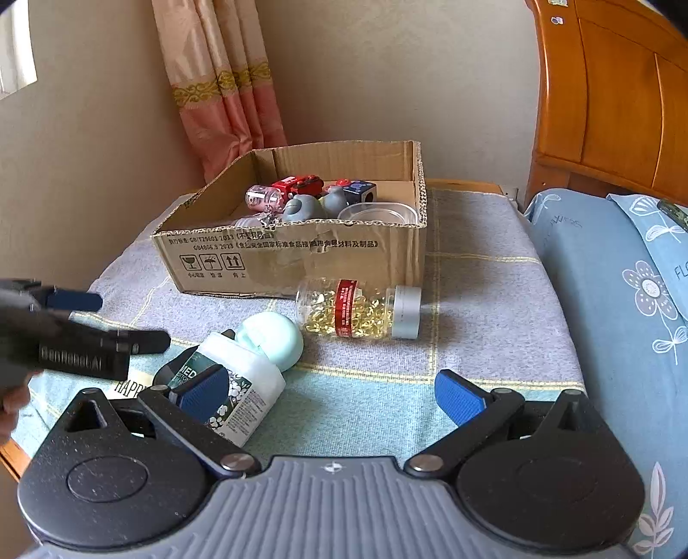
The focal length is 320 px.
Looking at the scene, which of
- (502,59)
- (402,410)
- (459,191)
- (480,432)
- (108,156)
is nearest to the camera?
(480,432)

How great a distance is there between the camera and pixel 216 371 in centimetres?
11.4

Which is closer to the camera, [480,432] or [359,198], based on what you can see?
[480,432]

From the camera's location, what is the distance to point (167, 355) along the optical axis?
0.854ft

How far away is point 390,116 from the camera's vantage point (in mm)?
822

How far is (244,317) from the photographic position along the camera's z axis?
0.28 meters

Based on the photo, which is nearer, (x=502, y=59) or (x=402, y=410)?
(x=402, y=410)

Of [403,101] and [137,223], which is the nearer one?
[137,223]

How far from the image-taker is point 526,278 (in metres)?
0.28

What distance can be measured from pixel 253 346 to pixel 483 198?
0.36 m

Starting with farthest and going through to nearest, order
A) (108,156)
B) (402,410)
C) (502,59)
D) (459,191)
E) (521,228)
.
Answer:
(502,59)
(108,156)
(459,191)
(521,228)
(402,410)

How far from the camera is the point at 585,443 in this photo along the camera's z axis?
50mm

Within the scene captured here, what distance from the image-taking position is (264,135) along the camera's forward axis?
29.25 inches

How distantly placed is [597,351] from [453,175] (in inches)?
28.33

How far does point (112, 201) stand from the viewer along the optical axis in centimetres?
56.0

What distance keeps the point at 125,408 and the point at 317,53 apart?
3.249 ft

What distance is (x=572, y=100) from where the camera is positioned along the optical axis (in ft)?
1.53

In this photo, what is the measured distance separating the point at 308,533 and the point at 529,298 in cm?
28.9

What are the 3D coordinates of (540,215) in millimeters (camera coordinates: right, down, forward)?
(475, -180, 605)

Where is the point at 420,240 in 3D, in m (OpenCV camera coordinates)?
(0.064, -0.039, 0.226)

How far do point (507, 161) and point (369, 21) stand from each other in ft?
1.86

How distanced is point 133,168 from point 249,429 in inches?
26.99

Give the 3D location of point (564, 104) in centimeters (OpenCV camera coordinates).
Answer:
(52.0, -42.8, 48.1)
